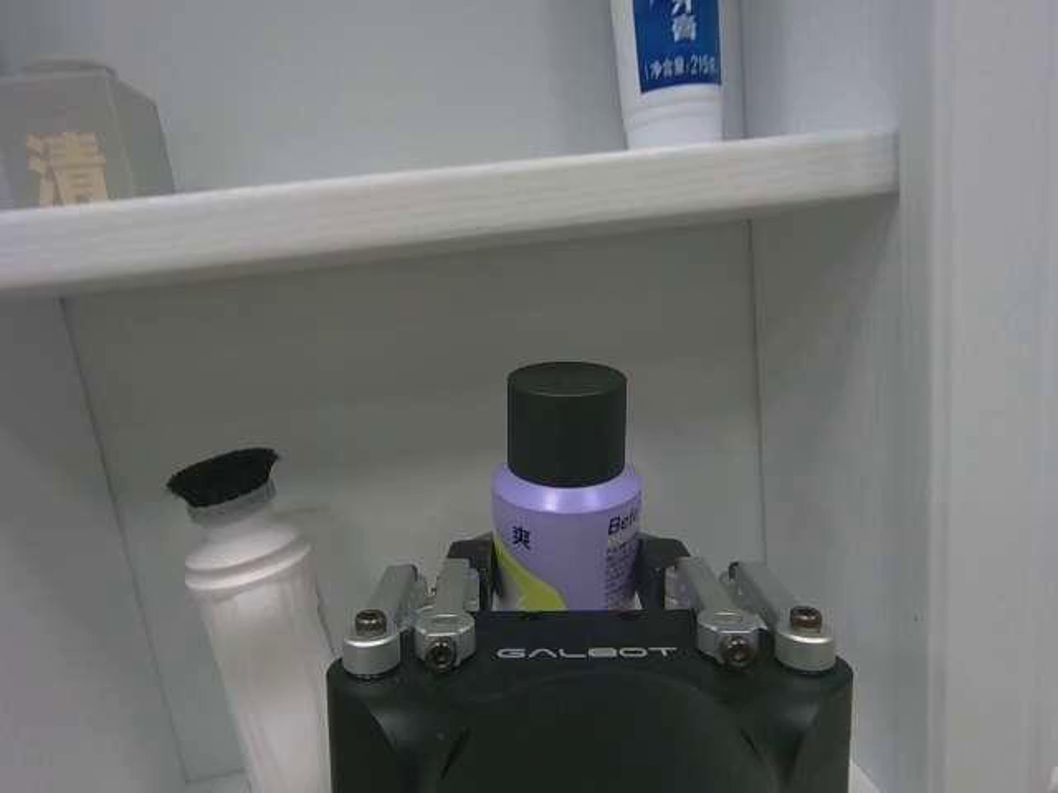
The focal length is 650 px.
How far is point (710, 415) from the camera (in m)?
0.269
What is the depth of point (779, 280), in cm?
23.6
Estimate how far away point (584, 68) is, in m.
0.215
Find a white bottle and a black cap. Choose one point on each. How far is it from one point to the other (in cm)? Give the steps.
White bottle: at (670, 65), depth ≈ 19.7 cm
Black cap: at (225, 478), depth ≈ 20.0 cm
Offset across the image ≈ 18.7 cm
Depth offset = 20.0 - 19.7 = 0.3 cm
Straight-line distance = sqrt(offset across the image^2 + depth offset^2) = sqrt(18.7^2 + 0.3^2) = 18.7 cm
